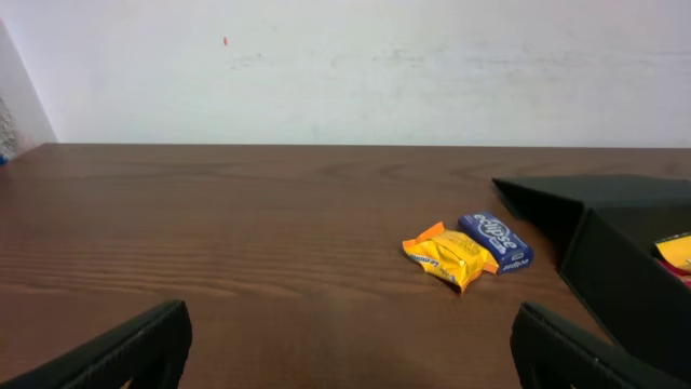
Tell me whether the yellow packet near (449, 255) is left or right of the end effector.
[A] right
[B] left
A

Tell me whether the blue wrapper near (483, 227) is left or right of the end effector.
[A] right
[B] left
A

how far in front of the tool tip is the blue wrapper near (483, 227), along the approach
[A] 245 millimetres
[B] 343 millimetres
A

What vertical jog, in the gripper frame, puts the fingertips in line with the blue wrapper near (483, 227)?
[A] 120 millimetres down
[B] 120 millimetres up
A

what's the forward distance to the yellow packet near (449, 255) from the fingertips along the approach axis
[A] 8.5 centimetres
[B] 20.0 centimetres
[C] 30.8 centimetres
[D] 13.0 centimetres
B

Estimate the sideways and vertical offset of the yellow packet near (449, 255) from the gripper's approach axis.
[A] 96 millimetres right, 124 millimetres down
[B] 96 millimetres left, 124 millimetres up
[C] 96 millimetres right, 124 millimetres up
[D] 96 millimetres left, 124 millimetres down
A

